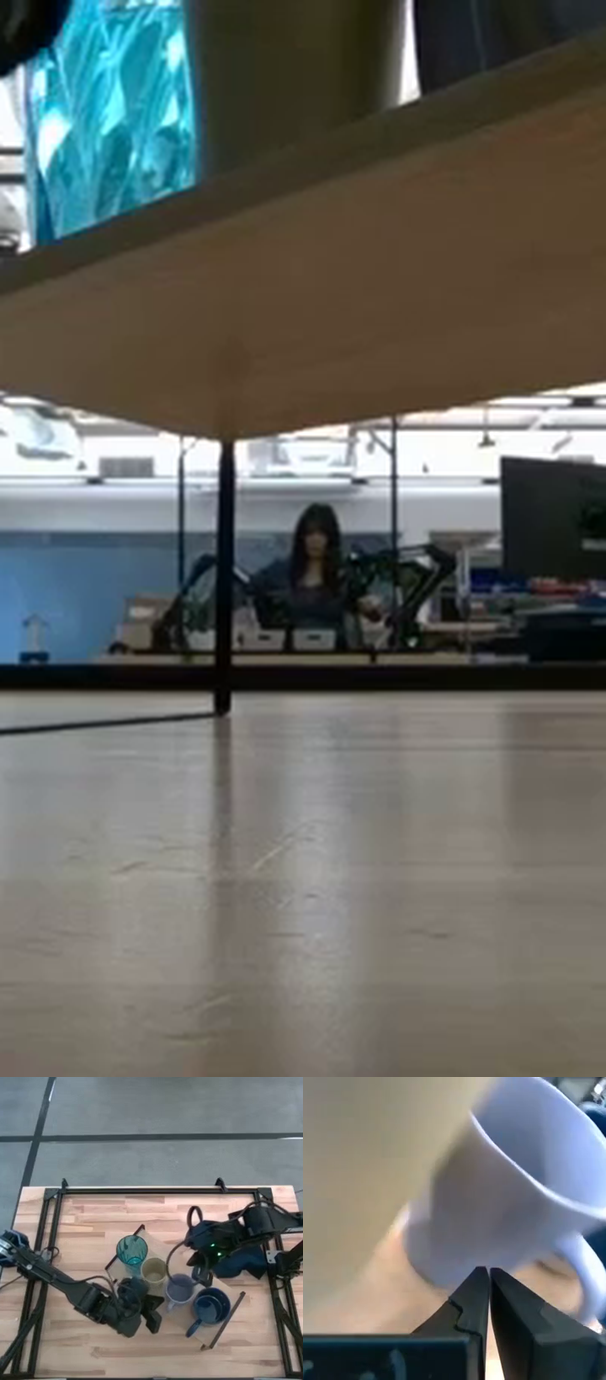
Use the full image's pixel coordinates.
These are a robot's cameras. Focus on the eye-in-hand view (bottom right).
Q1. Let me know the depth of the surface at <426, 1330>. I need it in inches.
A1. approx. 2.4 inches

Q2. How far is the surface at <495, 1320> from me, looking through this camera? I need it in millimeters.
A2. approx. 90 millimeters

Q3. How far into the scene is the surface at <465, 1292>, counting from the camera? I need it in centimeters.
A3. approx. 8.0 centimeters

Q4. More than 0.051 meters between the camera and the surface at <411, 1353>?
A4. no

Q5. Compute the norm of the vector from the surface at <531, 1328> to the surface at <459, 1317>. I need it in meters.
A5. approx. 0.017 meters

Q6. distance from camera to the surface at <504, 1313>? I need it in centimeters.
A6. approx. 7.8 centimeters

